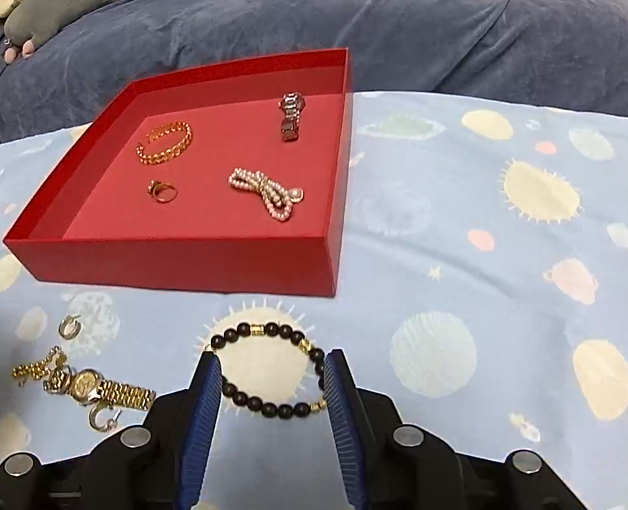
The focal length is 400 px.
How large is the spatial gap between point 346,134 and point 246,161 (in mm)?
90

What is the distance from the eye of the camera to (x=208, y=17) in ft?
2.383

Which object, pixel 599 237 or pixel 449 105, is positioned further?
pixel 449 105

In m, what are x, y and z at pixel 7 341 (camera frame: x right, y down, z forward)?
(-0.228, 0.066, 0.232)

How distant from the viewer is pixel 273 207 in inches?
10.83

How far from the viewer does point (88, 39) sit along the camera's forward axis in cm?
79.2

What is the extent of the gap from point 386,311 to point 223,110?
0.282 metres

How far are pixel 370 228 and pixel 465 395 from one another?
121 millimetres

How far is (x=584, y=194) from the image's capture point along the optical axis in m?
0.253

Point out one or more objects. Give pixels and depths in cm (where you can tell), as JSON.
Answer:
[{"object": "black-and-gold bead bracelet", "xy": [268, 371]}, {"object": "gold chain bangle", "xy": [165, 142]}, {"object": "shallow red cardboard tray", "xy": [167, 264], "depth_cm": 22.1}]

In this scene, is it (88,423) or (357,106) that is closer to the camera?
(88,423)

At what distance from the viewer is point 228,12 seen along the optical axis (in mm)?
717

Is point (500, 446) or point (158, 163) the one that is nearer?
point (500, 446)

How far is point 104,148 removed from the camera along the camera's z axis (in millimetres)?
348

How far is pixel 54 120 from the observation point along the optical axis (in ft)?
2.957

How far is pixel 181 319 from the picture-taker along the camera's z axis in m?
0.231

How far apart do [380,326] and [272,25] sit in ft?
2.333

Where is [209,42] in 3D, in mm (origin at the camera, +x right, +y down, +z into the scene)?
(-210, -452, 744)
